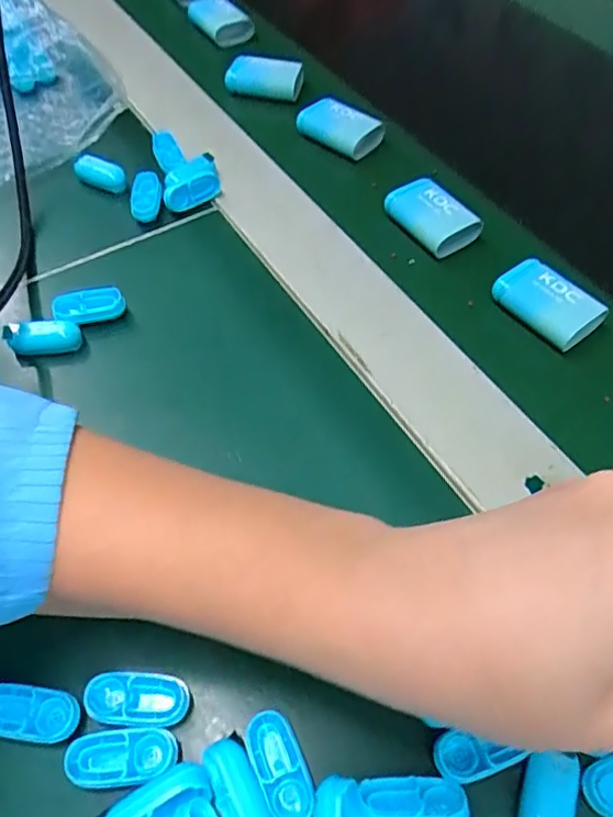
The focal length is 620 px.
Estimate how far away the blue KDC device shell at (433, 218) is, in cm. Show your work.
Edges: (400, 186), (467, 246)
Actual span ≈ 5.2 cm
Span in the image = √((467 − 400)² + (246 − 186)²) = 90 px
Depth = focal length × actual span ÷ span in the image = 620 × 5.2 ÷ 90 = 35.8 cm
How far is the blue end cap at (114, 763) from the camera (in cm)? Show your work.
Edges: (63, 764), (178, 753)
Actual span ≈ 3.7 cm
Span in the image = √((178 − 63)² + (764 − 753)²) = 116 px
Depth = focal length × actual span ÷ span in the image = 620 × 3.7 ÷ 116 = 19.8 cm
